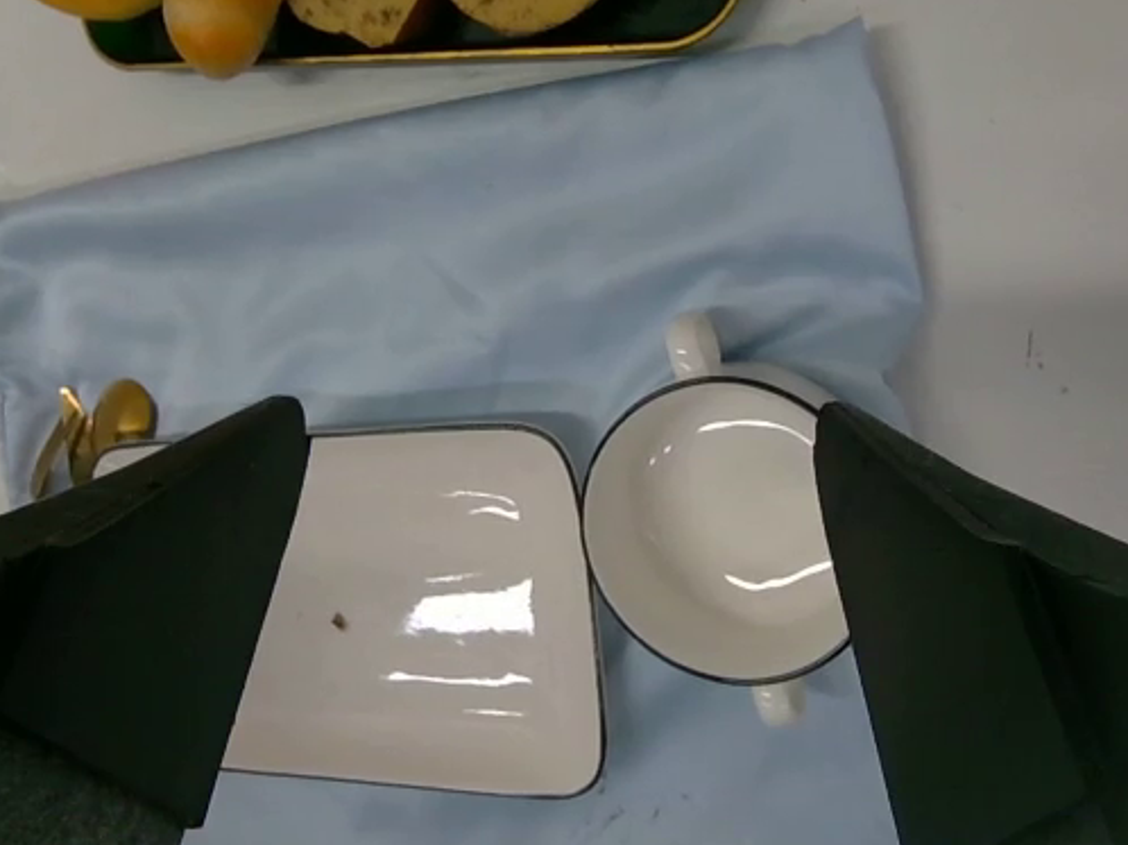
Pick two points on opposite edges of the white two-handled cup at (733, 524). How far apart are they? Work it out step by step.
True size ≈ 11.1 cm
Edge pixels: (655, 651), (819, 387)
Size in pixels = √((819 − 655)² + (651 − 387)²) = 311 px
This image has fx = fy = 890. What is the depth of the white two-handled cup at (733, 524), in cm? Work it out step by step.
Depth = focal length × true size / size in pixels = 890 × 11.1 / 311 = 31.8 cm
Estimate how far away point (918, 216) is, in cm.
32.4
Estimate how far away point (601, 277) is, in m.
0.354
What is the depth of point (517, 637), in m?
0.366
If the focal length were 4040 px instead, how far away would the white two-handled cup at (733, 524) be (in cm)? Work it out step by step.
Depth = focal length × true size / size in pixels = 4040 × 11.1 / 311 = 144.2 cm
